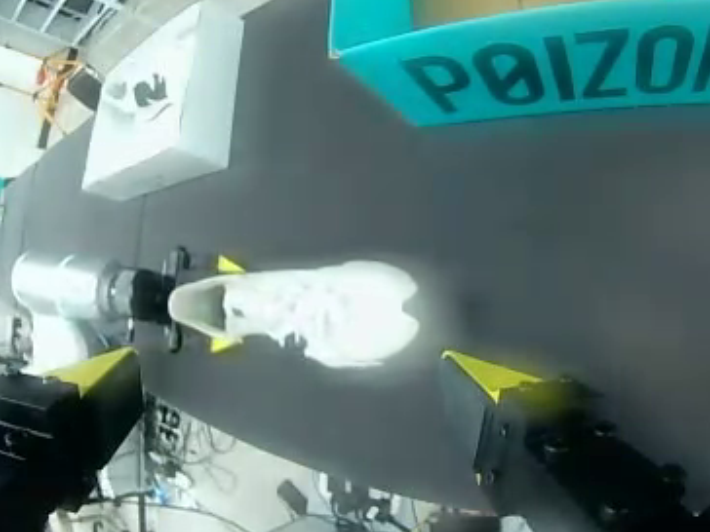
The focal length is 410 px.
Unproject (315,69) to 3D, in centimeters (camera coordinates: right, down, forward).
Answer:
(-5.0, -27.0, 52.0)

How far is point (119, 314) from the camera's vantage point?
0.492 m

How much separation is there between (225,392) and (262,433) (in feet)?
0.290

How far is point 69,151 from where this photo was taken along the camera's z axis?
1.095 metres

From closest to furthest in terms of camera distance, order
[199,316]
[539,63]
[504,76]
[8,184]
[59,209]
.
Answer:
[539,63] < [504,76] < [199,316] < [59,209] < [8,184]

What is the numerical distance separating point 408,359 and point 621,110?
32.3cm

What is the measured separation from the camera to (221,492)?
5.257ft

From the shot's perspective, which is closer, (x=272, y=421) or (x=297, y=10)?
(x=272, y=421)

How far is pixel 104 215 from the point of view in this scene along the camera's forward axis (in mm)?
845

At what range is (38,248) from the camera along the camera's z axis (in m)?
1.188

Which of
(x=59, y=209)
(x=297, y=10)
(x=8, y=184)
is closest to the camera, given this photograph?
(x=297, y=10)

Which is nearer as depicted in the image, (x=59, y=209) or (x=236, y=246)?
(x=236, y=246)

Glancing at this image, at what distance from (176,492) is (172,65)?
199.8 cm

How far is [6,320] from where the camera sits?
10.587ft

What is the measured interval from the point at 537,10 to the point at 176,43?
63.3 cm

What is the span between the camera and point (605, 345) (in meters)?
0.312

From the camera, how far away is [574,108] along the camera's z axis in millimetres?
329

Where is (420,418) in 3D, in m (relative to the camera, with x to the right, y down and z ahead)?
(0.070, 0.156, 0.400)

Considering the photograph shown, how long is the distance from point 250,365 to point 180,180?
0.344 meters

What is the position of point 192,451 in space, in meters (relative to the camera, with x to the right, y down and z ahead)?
(-0.735, 0.914, 1.725)

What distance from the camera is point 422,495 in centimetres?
38.7

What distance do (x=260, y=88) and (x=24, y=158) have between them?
4.568 metres

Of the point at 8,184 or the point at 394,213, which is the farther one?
the point at 8,184
